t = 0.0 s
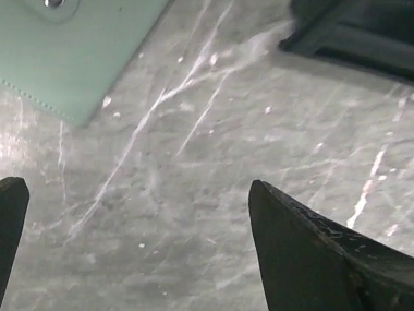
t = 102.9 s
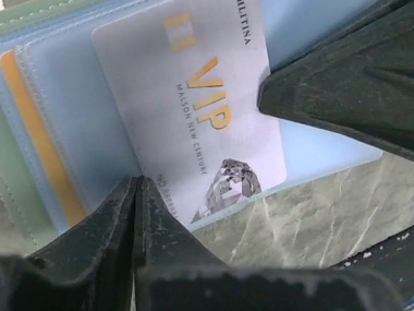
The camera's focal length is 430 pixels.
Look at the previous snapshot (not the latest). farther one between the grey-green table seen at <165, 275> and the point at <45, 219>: grey-green table seen at <165, 275>
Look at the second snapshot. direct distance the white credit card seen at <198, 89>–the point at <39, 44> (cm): 5.5
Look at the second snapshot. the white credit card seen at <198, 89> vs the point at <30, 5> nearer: point at <30, 5>
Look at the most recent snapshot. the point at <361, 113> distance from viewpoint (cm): 14.4
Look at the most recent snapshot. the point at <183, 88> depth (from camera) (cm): 14.6
